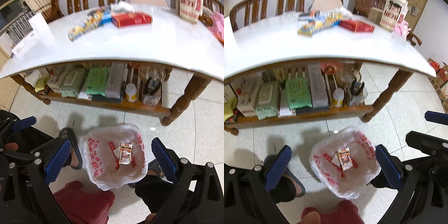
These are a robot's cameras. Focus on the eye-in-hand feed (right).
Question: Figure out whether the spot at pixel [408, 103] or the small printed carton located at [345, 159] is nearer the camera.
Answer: the small printed carton located at [345, 159]

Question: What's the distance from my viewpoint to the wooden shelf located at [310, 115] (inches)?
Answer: 18.1 in

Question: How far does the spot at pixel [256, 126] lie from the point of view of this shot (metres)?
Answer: 0.542 m

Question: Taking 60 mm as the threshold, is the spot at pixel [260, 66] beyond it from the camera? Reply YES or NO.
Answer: YES

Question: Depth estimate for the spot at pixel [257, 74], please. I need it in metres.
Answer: 0.397 m

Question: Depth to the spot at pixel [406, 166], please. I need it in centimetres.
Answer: 6.3 cm

